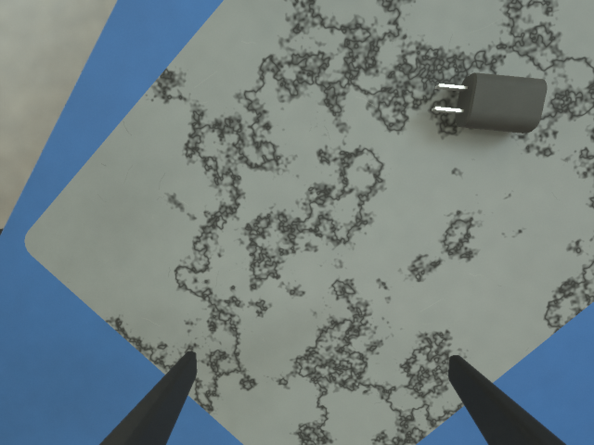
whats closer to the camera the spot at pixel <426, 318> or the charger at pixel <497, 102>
the charger at pixel <497, 102>
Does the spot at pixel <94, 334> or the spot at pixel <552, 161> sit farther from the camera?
the spot at pixel <94, 334>
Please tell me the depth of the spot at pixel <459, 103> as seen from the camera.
202 mm
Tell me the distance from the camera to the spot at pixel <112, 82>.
214 mm
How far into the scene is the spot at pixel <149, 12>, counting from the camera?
207 mm
